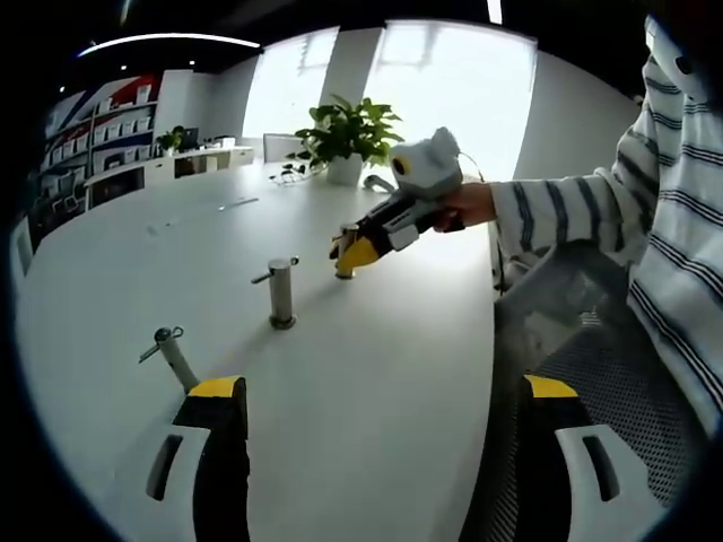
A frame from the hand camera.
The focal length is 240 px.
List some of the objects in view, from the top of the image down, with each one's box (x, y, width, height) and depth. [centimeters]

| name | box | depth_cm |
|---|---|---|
| green potted plant | [281, 95, 122, 91] | 75.4 |
| metal cylindrical pin | [336, 224, 23, 56] | 26.9 |
| metal cylindrical pin | [252, 256, 47, 74] | 18.3 |

